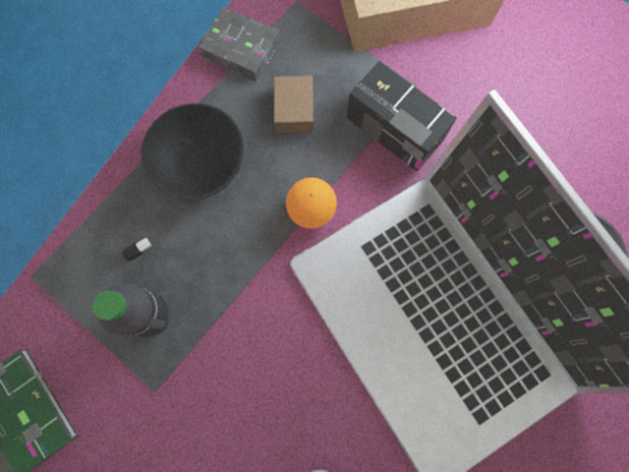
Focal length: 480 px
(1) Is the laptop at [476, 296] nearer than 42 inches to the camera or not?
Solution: Yes.
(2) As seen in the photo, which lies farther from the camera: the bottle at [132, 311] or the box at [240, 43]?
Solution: The box.
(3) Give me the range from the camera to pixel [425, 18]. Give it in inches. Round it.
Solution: 27 inches.
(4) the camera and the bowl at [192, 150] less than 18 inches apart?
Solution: No.
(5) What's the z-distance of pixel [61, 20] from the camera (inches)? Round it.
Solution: 68 inches.
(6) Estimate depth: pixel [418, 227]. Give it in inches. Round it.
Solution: 25 inches.
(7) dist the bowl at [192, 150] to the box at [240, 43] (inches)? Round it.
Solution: 7 inches.
